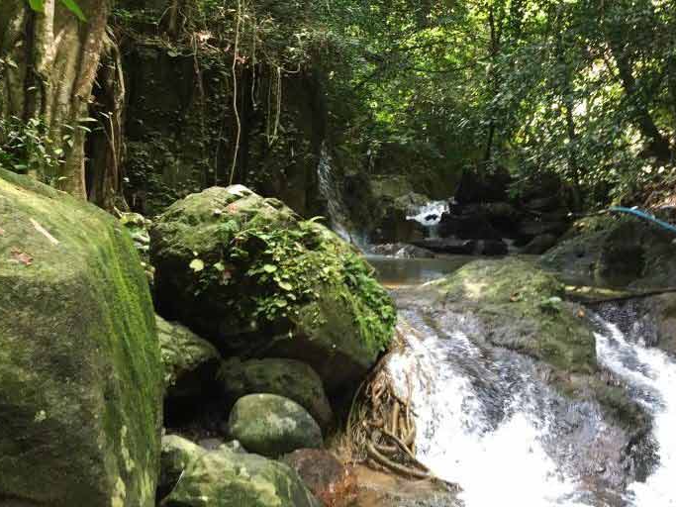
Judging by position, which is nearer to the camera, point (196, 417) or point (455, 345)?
point (196, 417)

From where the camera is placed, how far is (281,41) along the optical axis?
10.5 m

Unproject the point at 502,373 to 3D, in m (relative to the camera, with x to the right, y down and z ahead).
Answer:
(1.60, 1.17, 6.13)

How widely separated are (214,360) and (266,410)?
2.20 feet

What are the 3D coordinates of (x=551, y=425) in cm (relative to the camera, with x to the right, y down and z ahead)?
(185, 149, 548)

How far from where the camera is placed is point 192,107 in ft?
32.4

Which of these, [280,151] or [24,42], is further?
[280,151]

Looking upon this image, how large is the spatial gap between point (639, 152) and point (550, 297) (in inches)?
150

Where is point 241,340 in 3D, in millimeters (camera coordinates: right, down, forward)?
(-789, 704, 5045)

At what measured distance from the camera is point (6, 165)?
4689mm

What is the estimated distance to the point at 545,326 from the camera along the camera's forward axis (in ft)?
22.5

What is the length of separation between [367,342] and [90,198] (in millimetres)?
3782

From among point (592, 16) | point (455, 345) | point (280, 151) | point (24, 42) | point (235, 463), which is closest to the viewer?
point (235, 463)

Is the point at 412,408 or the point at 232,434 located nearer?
the point at 232,434

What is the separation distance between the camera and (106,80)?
23.0 ft

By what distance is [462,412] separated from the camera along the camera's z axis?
5629 millimetres

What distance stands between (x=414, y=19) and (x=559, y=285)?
8.27m

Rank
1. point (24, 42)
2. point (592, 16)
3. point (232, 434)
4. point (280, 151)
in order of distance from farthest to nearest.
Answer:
point (280, 151)
point (592, 16)
point (24, 42)
point (232, 434)

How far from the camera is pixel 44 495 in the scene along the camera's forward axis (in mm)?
1842

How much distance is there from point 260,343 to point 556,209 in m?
14.3

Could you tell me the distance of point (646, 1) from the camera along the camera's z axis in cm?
776

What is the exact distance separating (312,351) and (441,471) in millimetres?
1411

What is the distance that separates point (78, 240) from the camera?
233 centimetres
